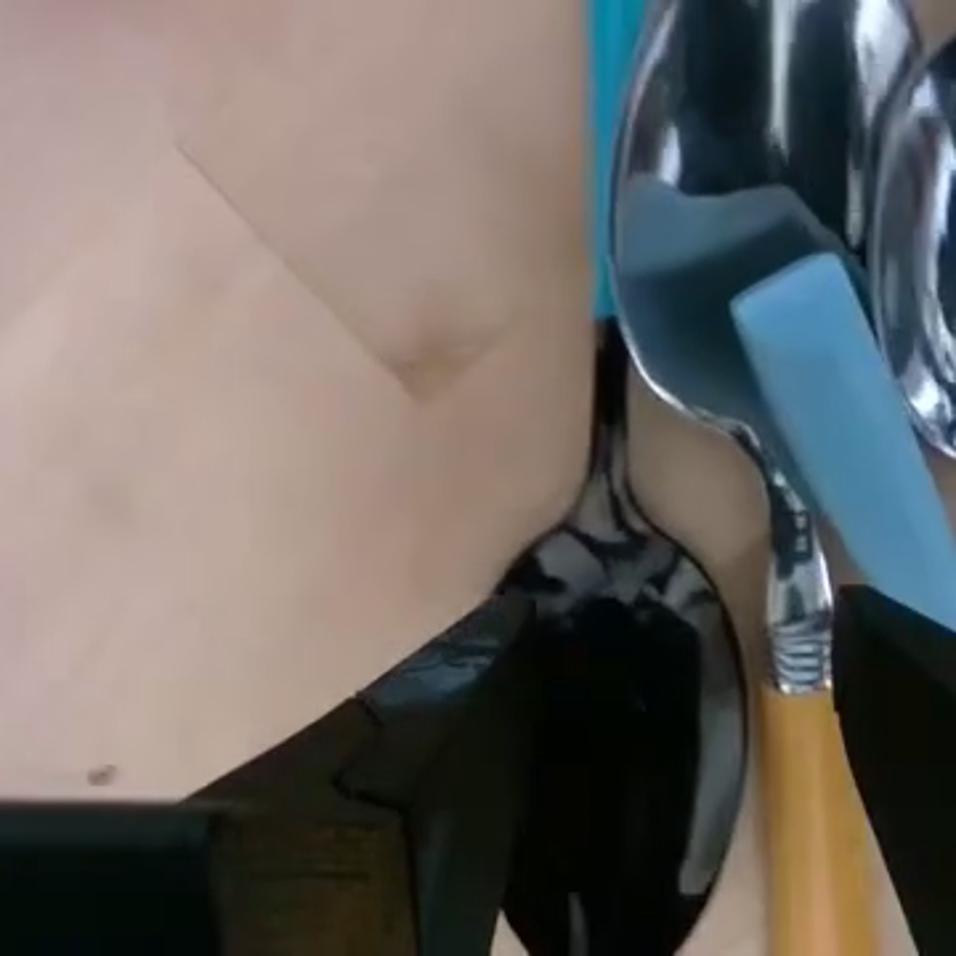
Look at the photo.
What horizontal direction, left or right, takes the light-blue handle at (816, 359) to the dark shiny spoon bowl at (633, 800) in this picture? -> left
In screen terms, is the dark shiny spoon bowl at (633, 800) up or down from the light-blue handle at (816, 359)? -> down
